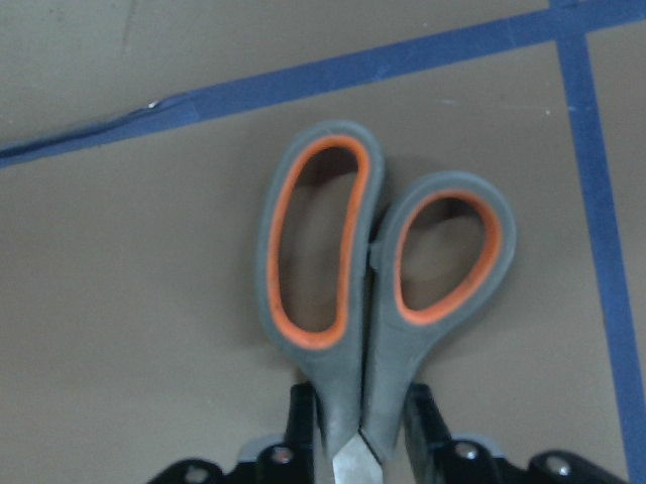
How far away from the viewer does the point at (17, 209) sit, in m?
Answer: about 0.145 metres
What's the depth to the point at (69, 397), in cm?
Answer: about 15.1 centimetres
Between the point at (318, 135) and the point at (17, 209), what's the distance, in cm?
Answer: about 9.6 centimetres
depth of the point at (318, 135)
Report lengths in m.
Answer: about 0.145 metres
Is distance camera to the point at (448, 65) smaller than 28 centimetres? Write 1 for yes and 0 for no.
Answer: 1
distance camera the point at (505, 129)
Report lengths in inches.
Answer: about 5.8 inches
